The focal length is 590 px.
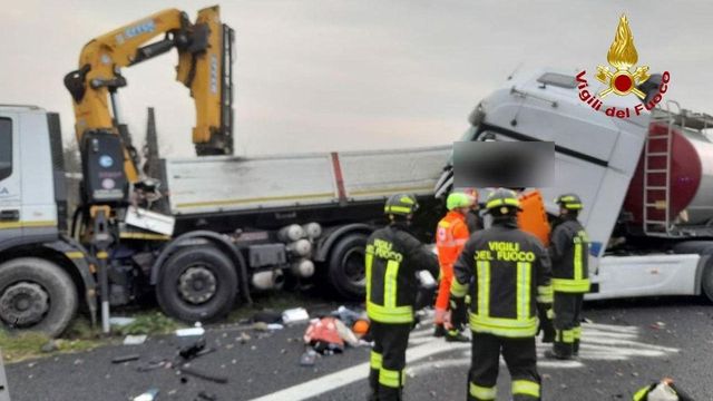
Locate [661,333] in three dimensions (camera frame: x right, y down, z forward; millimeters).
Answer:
(3427, 1497, 6633)

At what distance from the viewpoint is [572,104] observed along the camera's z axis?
23.2 ft

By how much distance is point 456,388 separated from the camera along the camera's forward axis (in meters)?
4.73

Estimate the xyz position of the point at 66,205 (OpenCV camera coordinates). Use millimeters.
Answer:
(-3071, 53, 6242)

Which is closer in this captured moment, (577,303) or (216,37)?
(577,303)

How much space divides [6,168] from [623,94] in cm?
690

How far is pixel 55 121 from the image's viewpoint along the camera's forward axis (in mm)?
6250

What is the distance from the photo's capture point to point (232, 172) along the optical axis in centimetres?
737

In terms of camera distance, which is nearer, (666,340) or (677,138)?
(666,340)

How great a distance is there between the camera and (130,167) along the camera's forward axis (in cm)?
726

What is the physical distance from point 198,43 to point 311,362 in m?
4.69

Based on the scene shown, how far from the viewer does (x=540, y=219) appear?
21.5ft

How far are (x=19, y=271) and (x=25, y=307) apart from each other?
372 millimetres

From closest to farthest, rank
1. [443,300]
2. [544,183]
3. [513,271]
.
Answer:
[513,271] → [443,300] → [544,183]

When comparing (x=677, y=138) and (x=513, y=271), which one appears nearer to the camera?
(x=513, y=271)

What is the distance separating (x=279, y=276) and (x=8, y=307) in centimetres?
309

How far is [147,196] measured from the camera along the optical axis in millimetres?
7055

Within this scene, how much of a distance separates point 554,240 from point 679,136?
3.43 m

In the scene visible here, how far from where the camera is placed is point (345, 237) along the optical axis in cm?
792

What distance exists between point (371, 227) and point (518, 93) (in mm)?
2608

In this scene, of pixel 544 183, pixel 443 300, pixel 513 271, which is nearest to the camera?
pixel 513 271

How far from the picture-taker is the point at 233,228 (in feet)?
25.2

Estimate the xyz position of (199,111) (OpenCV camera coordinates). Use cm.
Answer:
(-214, -121, 805)
